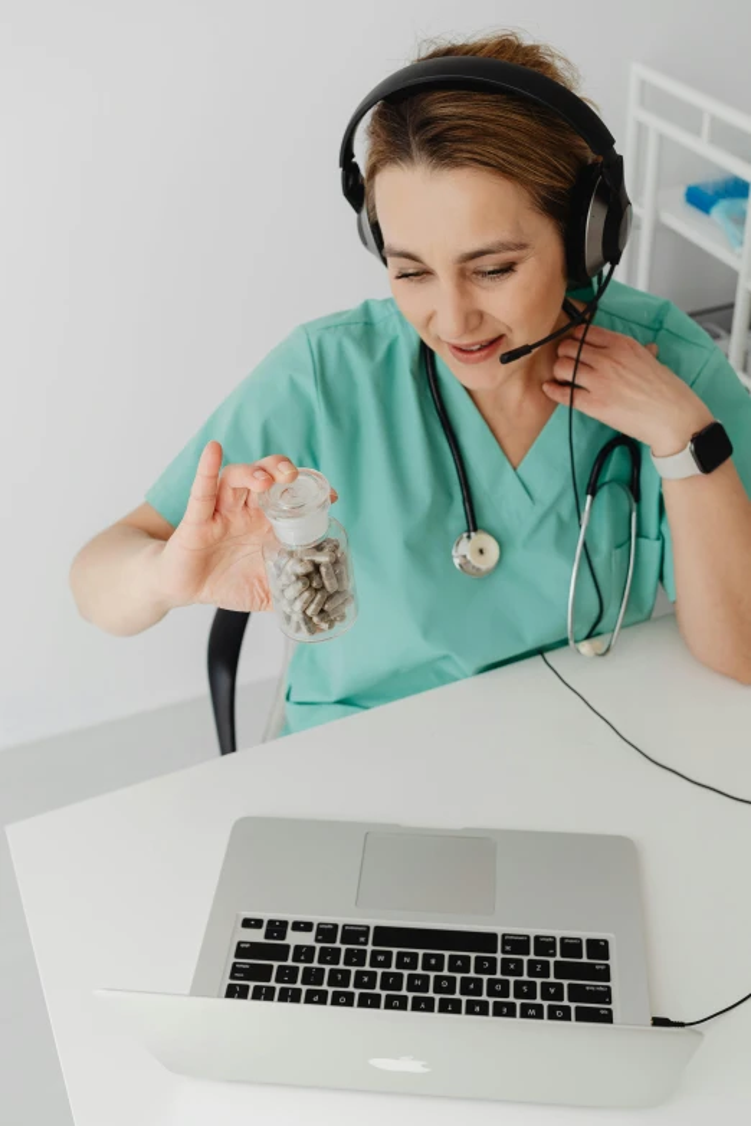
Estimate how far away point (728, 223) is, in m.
1.802
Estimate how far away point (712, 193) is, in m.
1.867
